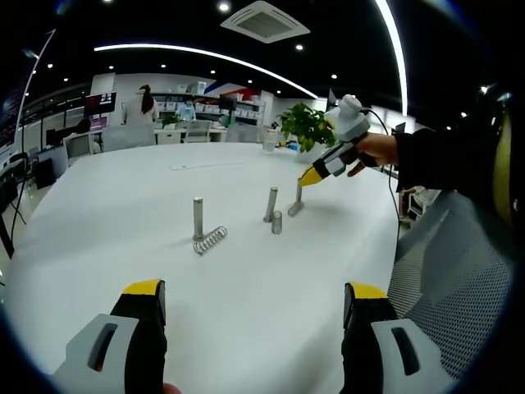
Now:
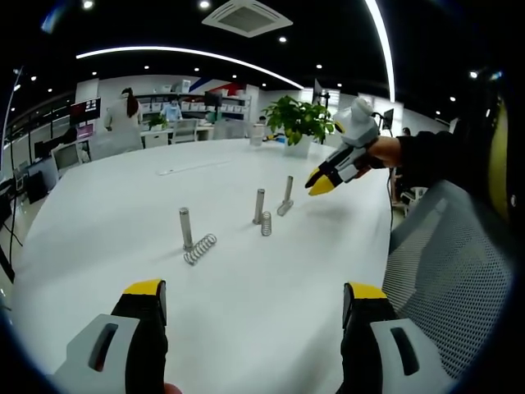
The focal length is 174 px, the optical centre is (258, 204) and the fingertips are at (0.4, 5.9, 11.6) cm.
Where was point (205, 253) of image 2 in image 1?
[215, 245]
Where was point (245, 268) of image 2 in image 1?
[254, 262]
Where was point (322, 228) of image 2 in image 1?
[331, 230]
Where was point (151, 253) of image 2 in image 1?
[159, 241]
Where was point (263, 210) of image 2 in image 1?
[275, 209]
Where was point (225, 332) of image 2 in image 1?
[230, 324]
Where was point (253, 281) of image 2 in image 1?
[261, 275]
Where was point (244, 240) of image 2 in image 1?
[253, 236]
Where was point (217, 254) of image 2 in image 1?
[227, 247]
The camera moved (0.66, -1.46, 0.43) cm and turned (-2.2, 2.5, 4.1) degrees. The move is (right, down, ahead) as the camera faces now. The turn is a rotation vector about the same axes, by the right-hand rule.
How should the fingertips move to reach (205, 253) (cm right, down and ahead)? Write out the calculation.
Same point in image 1: (215, 245)
Lens distortion: too large to triangulate
Depth ≈ 20.9 cm
Right of the camera ≈ -6.8 cm
Down from the camera ≈ 6.4 cm
From the fingertips = (right, down, depth) - fingertips = (-6.8, 6.4, 20.9) - (0.4, 5.9, 11.6) = (-7.2, 0.5, 9.3) cm
Between the fingers? no
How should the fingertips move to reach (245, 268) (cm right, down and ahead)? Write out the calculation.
Same point in image 1: (254, 262)
Lens distortion: too large to triangulate
Depth ≈ 19.6 cm
Right of the camera ≈ -1.5 cm
Down from the camera ≈ 7.7 cm
From the fingertips = (right, down, depth) - fingertips = (-1.5, 7.7, 19.6) - (0.4, 5.9, 11.6) = (-1.9, 1.8, 8.0) cm
Between the fingers? no
